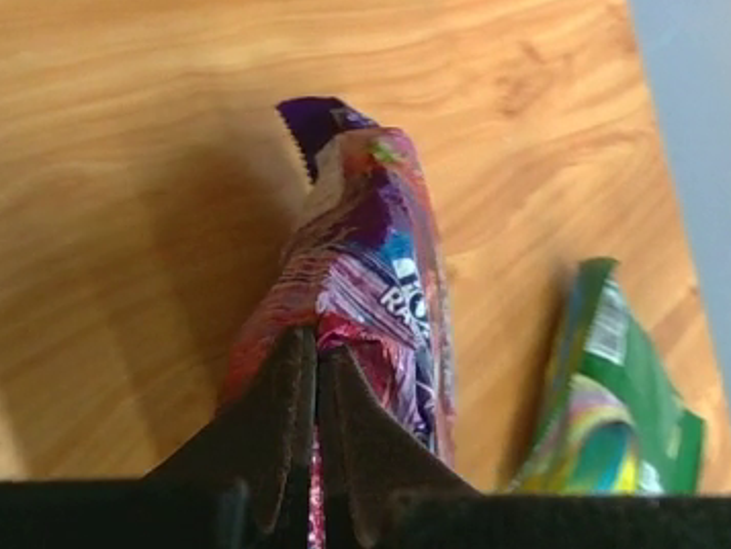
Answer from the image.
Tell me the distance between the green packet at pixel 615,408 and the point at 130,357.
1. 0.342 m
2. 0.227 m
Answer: 2.
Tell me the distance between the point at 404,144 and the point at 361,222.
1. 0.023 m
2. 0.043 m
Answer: 2.
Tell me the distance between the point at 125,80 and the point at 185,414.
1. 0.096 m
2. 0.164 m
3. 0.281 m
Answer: 1.
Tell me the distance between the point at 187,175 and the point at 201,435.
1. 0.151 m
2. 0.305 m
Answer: 1.
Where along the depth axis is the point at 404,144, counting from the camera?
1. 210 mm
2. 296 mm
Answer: 1.
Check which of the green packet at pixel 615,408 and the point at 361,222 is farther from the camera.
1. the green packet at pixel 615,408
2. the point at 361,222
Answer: 1.
